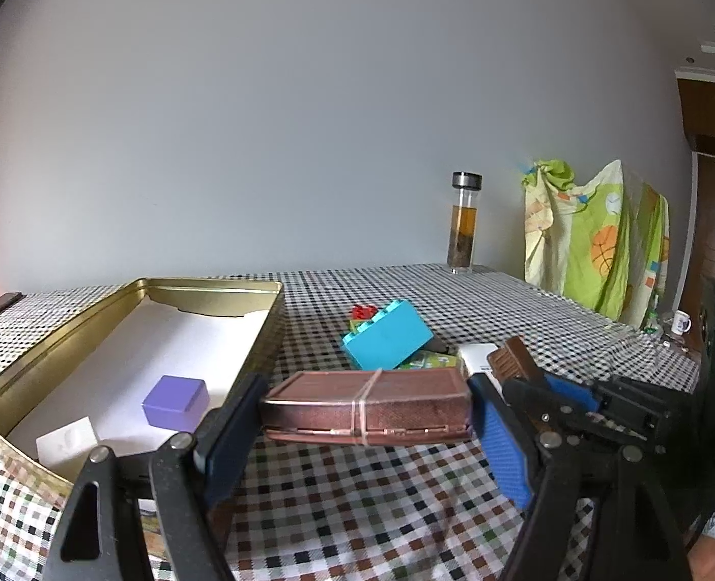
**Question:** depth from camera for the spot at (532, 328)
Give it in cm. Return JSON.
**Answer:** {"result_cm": 37.8}

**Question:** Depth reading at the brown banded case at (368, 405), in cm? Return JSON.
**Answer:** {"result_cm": 9.1}

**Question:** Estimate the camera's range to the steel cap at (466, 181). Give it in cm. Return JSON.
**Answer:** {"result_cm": 58.0}

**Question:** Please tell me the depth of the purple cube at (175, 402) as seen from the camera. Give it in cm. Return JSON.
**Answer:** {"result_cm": 16.8}

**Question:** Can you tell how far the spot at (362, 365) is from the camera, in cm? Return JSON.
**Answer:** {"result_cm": 23.2}

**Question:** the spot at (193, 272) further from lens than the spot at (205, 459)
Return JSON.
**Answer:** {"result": true}

